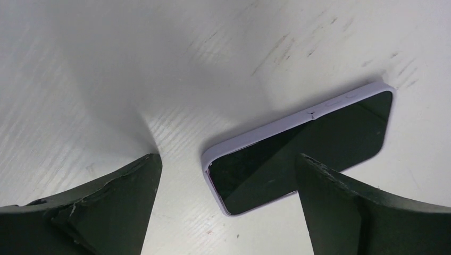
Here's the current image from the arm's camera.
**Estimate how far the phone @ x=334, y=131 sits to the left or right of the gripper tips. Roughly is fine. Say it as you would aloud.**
Eight centimetres to the right

